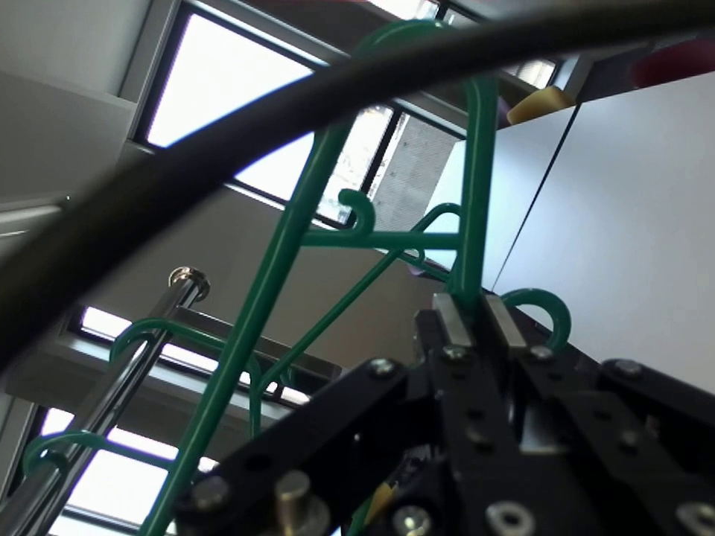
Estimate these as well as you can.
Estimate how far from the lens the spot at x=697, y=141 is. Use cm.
118.4 cm
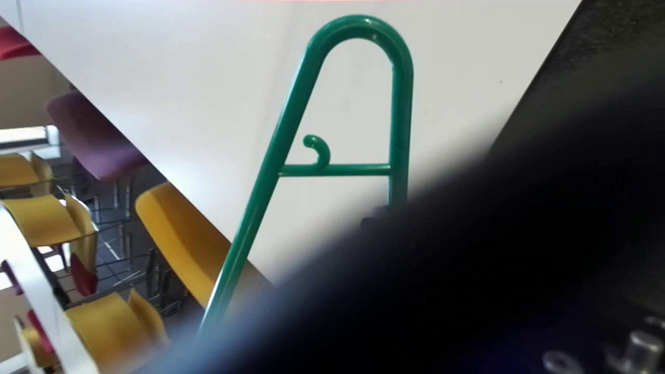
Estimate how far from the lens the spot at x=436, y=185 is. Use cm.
41.7 cm
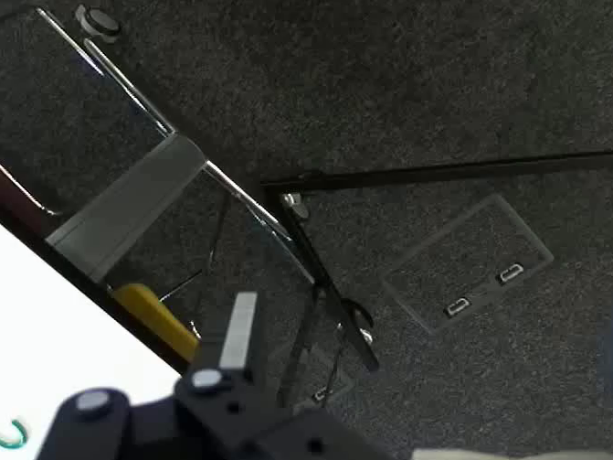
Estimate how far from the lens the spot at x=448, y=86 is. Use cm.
126.5 cm
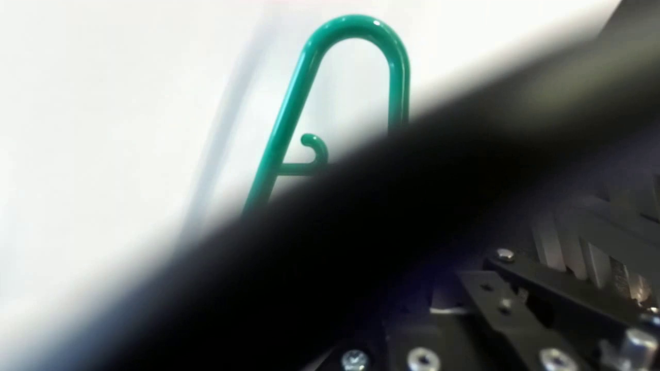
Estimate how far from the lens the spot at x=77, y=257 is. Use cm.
22.9 cm
